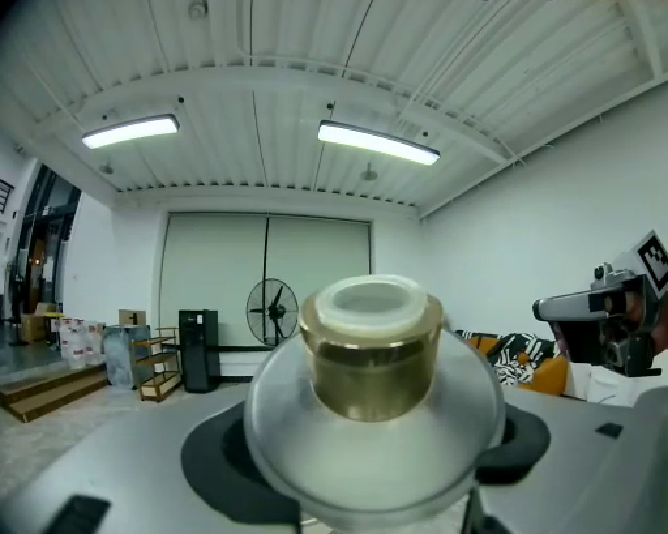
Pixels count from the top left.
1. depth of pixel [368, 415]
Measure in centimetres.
Maybe 6.0 centimetres.
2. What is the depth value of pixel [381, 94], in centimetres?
138.9 centimetres or so.
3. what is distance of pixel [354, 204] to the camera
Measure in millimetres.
Close to 3417 millimetres.
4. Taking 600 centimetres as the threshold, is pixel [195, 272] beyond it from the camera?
no
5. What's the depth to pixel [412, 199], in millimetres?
That's 3348 millimetres.
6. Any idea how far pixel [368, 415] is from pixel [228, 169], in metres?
Best guess: 3.312 metres.
